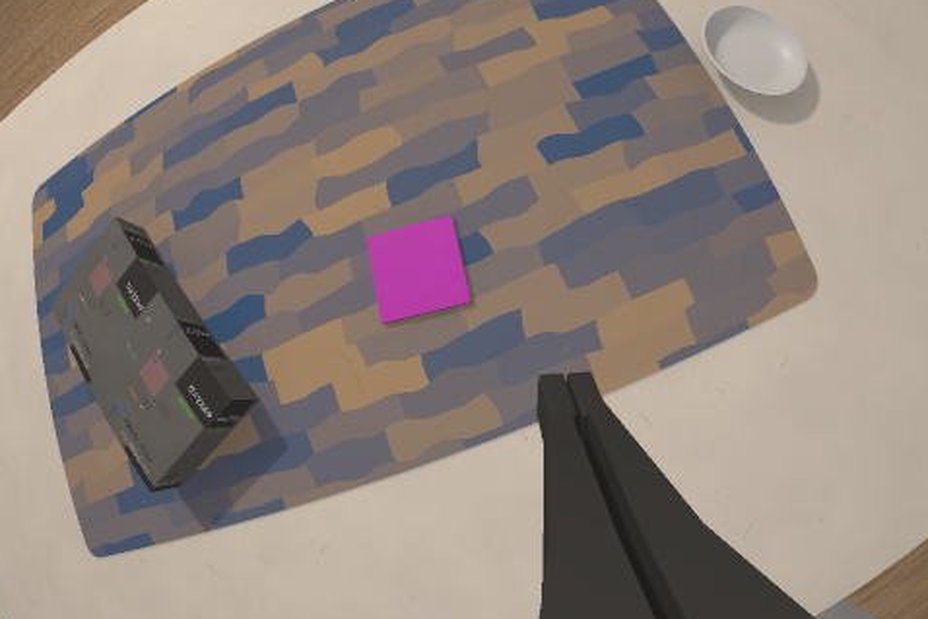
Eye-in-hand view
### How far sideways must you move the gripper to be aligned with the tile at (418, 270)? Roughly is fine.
left: 48mm

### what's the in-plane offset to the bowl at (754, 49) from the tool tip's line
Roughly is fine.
right: 193mm, then up: 110mm

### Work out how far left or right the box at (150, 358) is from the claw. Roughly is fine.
left: 227mm

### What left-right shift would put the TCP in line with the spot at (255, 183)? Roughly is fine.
left: 169mm

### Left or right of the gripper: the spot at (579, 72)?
right

